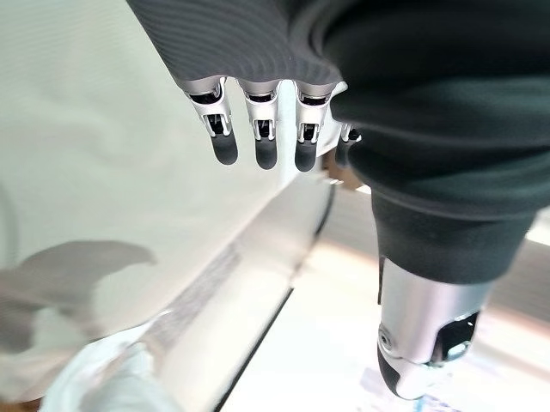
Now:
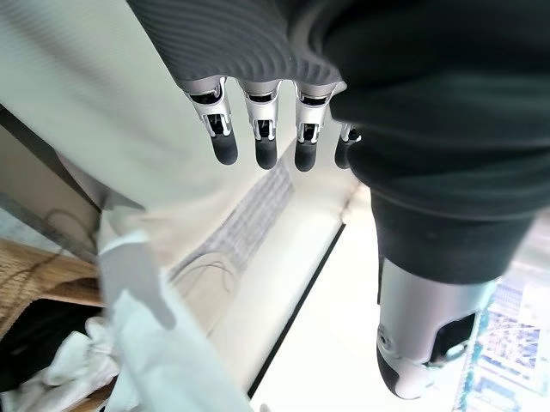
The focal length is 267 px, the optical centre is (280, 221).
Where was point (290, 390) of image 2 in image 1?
out of view
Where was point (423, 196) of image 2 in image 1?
on the gripper
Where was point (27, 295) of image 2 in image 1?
out of view
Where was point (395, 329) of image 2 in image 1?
on the gripper
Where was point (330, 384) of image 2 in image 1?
out of view
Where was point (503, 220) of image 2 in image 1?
on the gripper
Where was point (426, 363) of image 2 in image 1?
on the gripper
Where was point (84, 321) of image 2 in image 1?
out of view
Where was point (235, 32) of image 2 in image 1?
on the gripper
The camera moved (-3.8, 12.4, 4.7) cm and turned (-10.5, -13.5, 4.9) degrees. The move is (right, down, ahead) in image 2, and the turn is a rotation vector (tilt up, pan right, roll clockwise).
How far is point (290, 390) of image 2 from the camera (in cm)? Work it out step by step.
Same point in image 1: out of view, so can't triangulate
Depth by eye ≈ 184.4 cm
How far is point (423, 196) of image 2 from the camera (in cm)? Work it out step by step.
Same point in image 1: it moves with the camera, so can't triangulate
Depth by eye ≈ 6.4 cm
